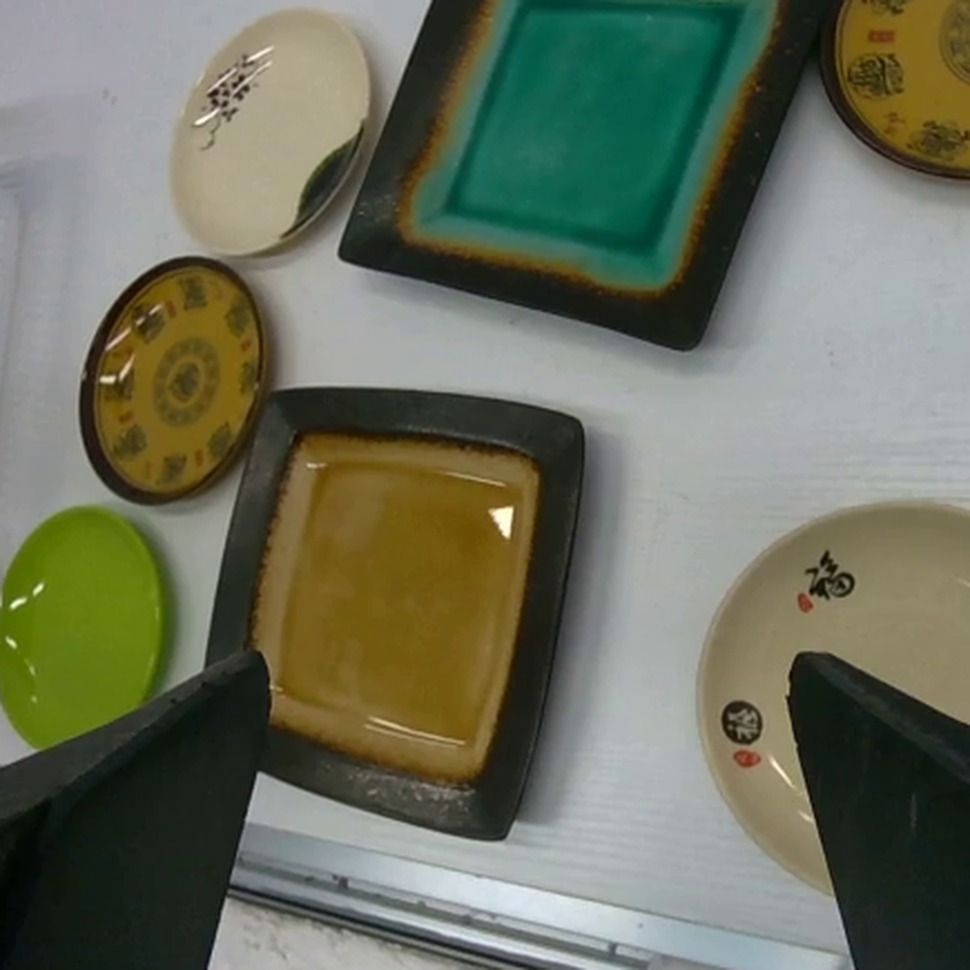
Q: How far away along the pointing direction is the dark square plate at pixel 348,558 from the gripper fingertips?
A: Estimated 0.212 m.
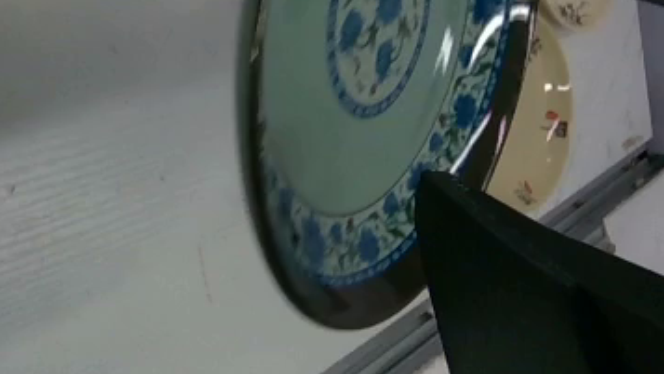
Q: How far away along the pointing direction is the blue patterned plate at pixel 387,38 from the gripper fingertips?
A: Estimated 0.065 m.
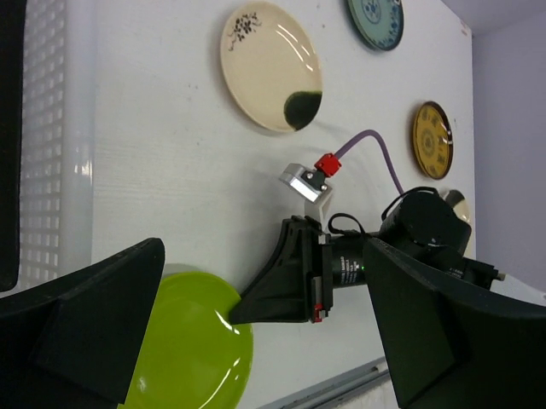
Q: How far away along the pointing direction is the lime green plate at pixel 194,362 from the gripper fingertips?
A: Estimated 0.005 m.
